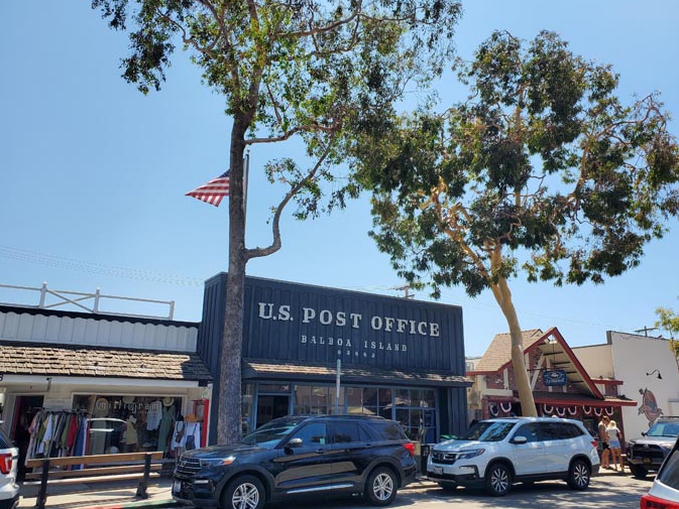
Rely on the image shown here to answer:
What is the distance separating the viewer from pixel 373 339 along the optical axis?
19.2 m

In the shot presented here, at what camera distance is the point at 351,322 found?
18.9 m

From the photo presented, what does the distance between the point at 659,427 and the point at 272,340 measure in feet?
40.8

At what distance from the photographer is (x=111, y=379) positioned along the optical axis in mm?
14379

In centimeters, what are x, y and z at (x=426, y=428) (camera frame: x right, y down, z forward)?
(294, 591, 1983)

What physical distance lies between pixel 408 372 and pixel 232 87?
10635mm

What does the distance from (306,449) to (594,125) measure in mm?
14423

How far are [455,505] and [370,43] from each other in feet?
37.7

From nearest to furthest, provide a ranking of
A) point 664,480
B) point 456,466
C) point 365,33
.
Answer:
point 664,480 < point 456,466 < point 365,33

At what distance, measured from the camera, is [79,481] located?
11.6 m

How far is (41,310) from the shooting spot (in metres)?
15.3

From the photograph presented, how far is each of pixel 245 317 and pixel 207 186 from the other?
395 cm

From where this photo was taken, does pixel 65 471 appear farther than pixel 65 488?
No

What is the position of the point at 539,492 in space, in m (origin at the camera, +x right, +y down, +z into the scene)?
(4.65, 5.55, 13.65)

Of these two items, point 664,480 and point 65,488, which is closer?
point 664,480

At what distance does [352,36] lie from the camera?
15639 millimetres

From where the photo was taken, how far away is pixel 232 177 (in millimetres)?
13976

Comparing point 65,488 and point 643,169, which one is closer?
point 65,488

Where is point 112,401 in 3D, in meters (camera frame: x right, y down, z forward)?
(-6.25, 4.06, 16.21)

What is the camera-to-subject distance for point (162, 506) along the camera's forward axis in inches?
441

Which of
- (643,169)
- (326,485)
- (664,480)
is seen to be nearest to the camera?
(664,480)

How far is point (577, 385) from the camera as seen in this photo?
25.2m

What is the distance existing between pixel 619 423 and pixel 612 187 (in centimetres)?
1337
